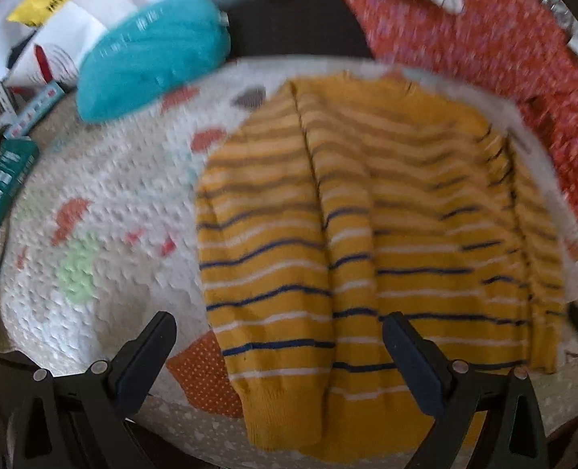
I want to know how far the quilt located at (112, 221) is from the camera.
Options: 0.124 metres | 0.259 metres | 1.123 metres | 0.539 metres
0.259 metres
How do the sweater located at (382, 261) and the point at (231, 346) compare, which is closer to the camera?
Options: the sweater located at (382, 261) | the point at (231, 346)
the point at (231, 346)
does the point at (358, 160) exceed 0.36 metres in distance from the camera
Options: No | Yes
No
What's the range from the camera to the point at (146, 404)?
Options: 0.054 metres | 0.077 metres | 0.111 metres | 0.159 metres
0.159 metres
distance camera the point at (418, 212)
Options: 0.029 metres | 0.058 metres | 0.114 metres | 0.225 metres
0.225 metres
